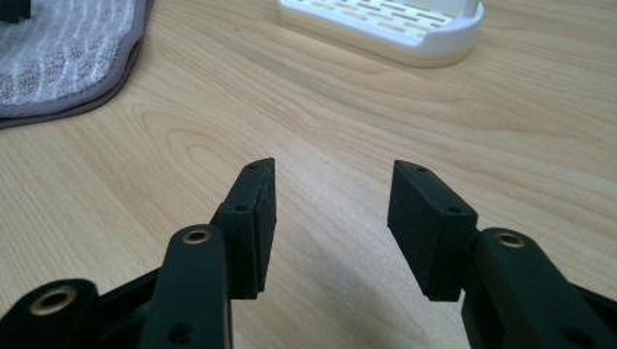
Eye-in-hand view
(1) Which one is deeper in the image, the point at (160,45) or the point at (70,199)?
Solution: The point at (160,45).
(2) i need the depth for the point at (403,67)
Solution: 21.3 centimeters.
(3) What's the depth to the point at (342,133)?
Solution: 18.1 centimeters.
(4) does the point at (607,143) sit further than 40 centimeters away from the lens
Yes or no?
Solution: No.
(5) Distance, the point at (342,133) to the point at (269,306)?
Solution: 10.0 centimeters.
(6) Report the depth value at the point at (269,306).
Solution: 12.6 centimeters.
